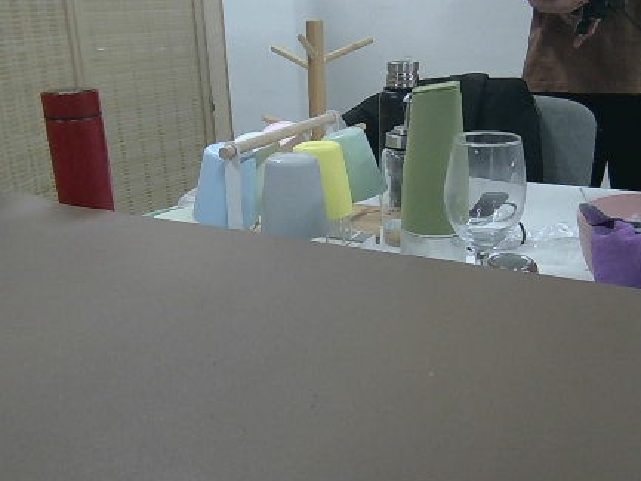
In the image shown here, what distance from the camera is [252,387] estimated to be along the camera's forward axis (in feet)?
1.338

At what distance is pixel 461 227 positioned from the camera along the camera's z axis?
632 mm

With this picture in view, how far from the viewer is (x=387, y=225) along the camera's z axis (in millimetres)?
837

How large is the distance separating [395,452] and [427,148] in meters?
0.392

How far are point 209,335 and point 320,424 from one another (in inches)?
5.30

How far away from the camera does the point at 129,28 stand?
1.749m

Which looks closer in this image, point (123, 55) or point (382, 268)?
point (382, 268)

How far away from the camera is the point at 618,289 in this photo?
51.2 centimetres

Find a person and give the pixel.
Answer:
[592,40]

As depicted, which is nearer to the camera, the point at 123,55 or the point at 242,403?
the point at 242,403

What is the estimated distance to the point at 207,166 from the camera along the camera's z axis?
2.519ft

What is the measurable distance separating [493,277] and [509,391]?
16.9cm

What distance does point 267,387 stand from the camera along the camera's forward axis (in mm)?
407

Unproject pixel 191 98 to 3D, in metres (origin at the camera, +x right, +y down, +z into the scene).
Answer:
(-0.363, -0.401, 1.973)

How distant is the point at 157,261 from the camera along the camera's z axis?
2.027 ft

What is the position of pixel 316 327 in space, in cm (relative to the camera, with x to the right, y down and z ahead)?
(-0.3, 6.1, 47.7)

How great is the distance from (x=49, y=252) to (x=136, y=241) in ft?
0.255
